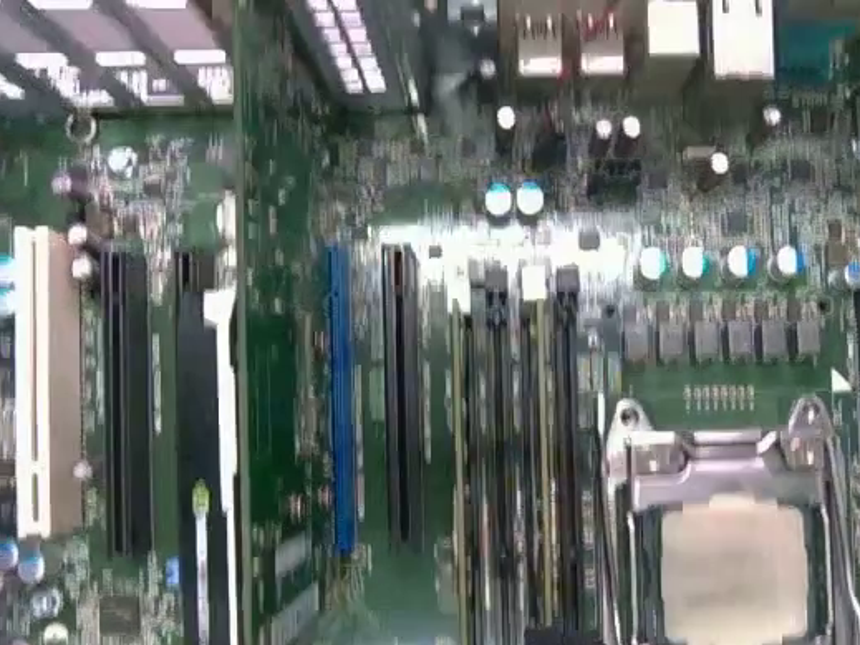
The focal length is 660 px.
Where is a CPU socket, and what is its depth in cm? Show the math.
Position in the image: (731, 606)
Endpoints: (616, 563), (851, 559)
Apparent size = sqrt((851 - 616)**2 + (563 - 559)**2) = 235 px
Actual size ~ 7.2 cm
Distance from the camera = focal length * actual size / apparent size = 660 * 7.2 / 235 = 20.2 cm
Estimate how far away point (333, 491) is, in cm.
18.5
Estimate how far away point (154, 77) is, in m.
0.179
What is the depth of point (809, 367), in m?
0.201
